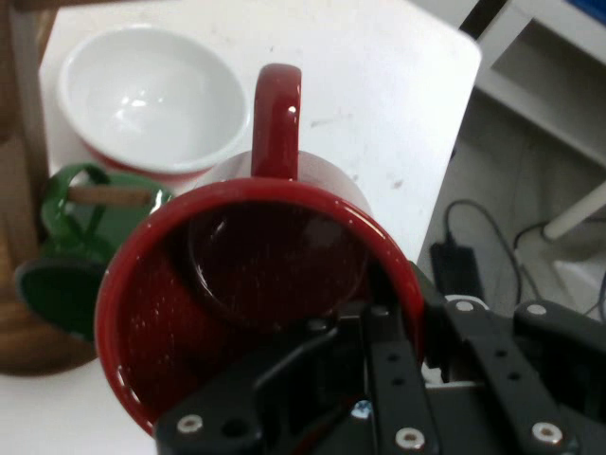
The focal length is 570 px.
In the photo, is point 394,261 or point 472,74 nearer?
point 394,261

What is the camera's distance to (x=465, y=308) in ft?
0.489

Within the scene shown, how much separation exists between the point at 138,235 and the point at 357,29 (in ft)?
2.018

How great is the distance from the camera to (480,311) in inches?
5.78

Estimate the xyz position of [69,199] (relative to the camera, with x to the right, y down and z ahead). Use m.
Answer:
(-0.119, -0.014, 0.293)

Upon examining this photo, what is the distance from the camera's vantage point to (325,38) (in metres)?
0.679

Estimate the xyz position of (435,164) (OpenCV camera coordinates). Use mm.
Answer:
(145, -69, 633)

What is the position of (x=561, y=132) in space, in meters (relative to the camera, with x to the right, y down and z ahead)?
(0.666, -0.245, 1.496)

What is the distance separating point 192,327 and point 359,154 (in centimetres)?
41.9

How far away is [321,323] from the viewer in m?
0.146

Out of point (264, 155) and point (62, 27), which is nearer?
point (264, 155)

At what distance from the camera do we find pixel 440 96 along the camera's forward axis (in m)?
0.698

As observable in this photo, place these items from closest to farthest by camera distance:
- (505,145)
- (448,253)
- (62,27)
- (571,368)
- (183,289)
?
(571,368) → (183,289) → (62,27) → (448,253) → (505,145)

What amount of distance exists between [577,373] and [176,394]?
11.8 cm

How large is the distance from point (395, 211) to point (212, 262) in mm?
382

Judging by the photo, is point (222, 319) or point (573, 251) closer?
point (222, 319)

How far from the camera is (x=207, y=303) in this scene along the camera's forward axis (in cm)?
22.0

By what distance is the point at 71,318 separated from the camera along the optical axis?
1.121 feet

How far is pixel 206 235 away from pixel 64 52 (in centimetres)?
38.5

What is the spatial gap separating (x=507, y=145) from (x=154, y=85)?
1.389 metres

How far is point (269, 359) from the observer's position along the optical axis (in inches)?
5.09

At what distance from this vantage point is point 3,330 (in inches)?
14.30

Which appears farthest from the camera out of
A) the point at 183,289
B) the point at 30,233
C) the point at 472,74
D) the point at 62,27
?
the point at 472,74
